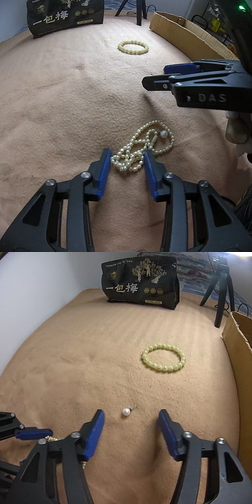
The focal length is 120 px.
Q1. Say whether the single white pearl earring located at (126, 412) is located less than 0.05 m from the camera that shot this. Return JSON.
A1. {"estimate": false}

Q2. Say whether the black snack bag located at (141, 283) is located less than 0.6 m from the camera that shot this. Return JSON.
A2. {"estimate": true}

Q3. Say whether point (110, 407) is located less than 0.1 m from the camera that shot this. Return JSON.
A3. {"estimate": false}

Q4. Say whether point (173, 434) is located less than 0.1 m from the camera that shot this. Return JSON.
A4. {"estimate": true}

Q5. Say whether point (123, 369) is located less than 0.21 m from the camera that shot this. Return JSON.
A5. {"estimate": true}

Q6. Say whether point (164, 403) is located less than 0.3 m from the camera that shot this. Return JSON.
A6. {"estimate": true}

